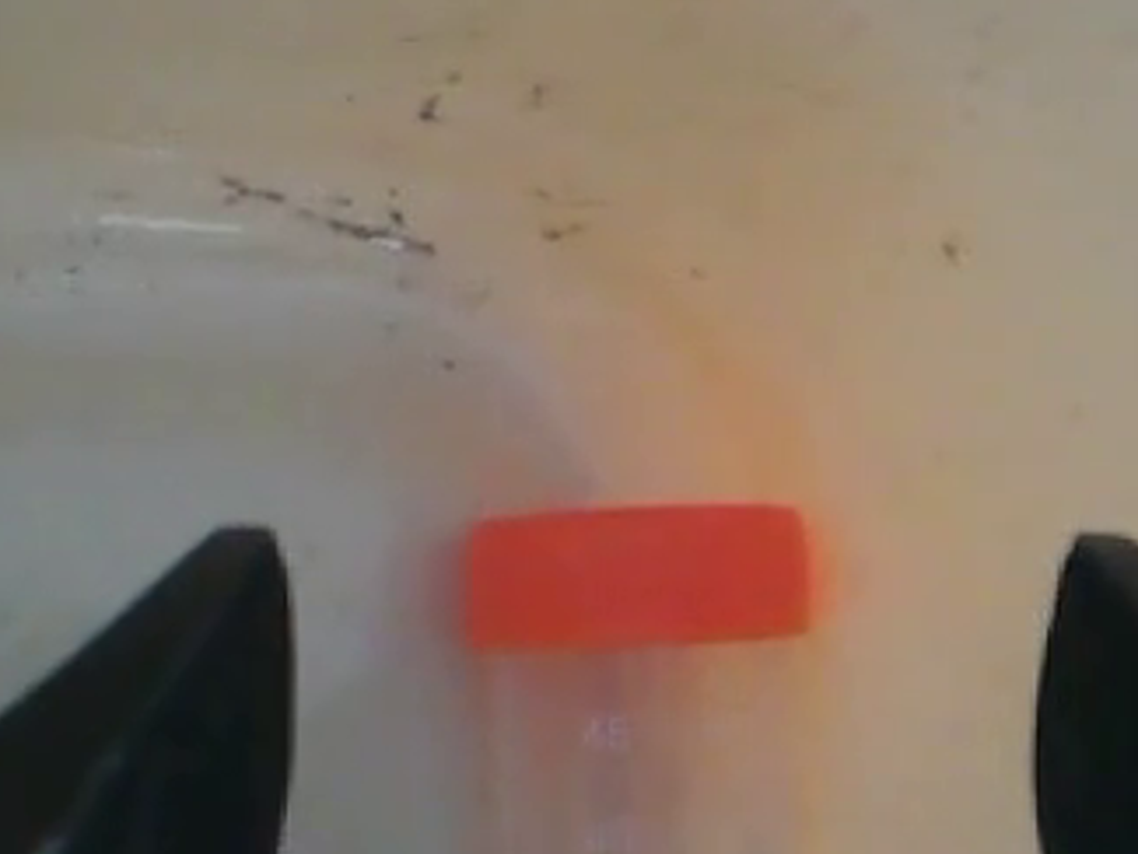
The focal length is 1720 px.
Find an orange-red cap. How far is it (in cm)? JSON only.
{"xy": [593, 586], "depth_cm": 16.4}
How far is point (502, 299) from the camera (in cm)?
17.7
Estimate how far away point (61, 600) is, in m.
0.156
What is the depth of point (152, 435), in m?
0.163
